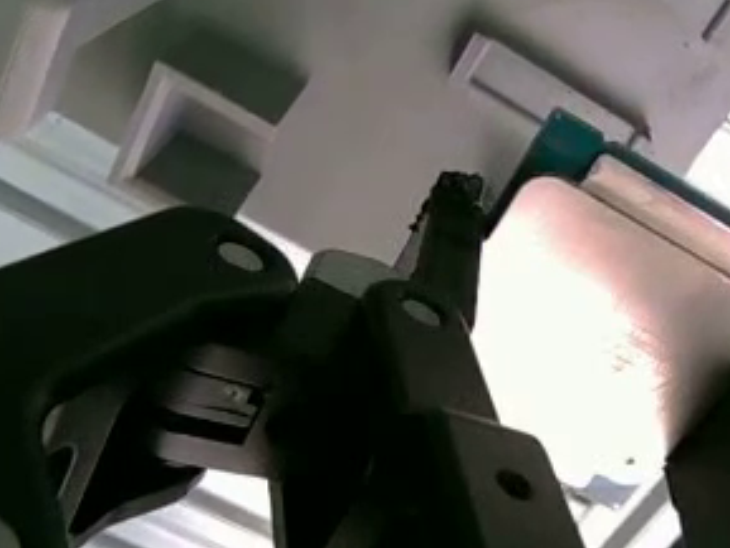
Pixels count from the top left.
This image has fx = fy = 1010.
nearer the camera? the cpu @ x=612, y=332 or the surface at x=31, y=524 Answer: The surface at x=31, y=524
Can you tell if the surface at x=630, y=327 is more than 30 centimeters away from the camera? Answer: No
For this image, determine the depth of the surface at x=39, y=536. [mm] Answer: 70 millimeters
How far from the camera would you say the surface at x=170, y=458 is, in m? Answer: 0.106 meters
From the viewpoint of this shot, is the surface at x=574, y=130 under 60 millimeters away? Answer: No
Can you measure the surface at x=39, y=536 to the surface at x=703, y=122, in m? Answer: 0.255 meters
